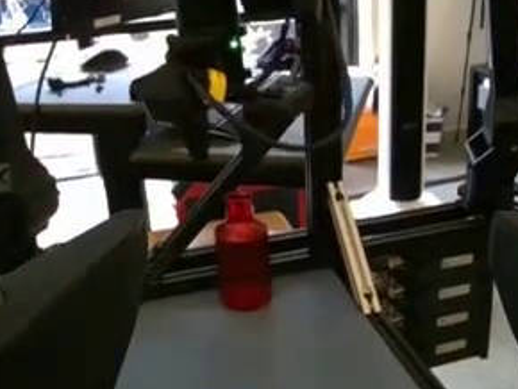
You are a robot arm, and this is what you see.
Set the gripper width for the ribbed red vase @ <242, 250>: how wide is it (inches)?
Just about 2.2 in.

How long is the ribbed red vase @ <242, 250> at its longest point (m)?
Best guess, 0.132 m.

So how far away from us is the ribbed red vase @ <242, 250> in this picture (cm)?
It's about 62.0 cm away.

